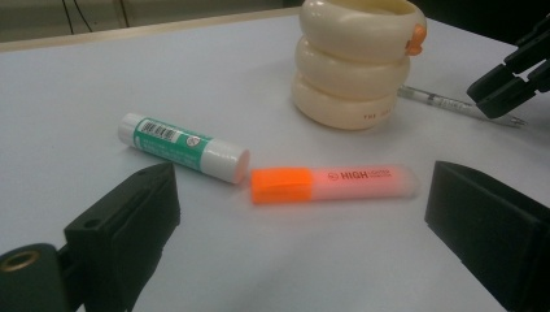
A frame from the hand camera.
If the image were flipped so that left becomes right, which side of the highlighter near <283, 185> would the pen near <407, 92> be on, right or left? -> left
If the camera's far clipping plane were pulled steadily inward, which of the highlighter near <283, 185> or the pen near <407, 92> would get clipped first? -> the pen
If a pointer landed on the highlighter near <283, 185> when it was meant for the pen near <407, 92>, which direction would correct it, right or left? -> right
